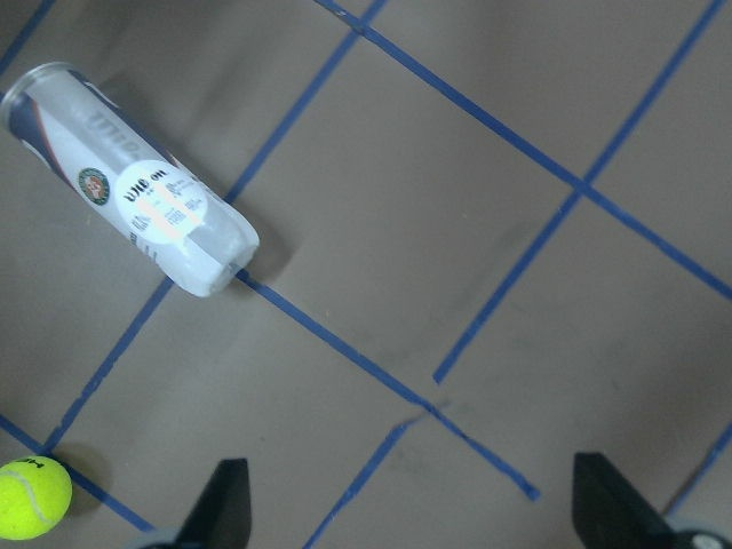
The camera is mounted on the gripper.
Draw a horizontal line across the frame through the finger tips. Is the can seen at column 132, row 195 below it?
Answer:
No.
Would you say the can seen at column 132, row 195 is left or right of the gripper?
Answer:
left
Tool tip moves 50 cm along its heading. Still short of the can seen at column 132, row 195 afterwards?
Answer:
No.
